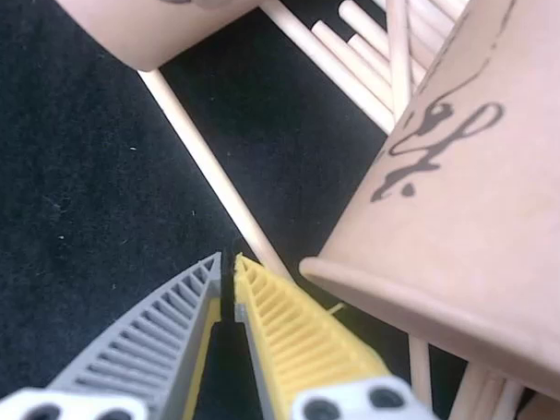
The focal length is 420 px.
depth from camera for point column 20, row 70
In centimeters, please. 14.3 cm
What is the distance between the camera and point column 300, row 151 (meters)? 0.144 m
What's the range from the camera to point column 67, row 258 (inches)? 5.6 in
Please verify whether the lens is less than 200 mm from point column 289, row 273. yes
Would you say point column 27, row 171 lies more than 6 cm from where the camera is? yes
